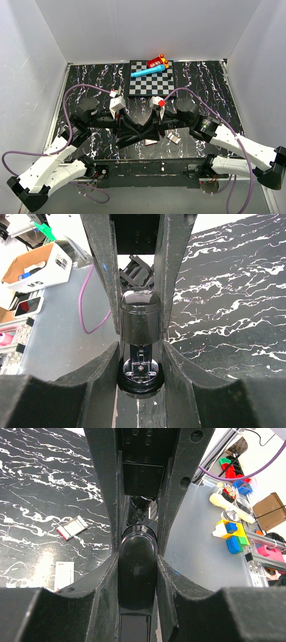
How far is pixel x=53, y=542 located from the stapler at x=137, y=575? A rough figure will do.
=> About 368 mm.
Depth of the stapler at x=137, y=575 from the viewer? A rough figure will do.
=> About 123 mm.
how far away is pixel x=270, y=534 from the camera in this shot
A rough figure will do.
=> About 1844 mm.
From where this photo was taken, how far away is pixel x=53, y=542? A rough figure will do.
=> About 426 mm.
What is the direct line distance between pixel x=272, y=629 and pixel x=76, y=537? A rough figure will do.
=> About 464 mm.
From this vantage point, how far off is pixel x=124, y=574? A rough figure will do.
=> About 124 mm.
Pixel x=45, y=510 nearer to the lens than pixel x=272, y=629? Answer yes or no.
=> No.
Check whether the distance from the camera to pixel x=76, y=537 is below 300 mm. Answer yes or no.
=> No.
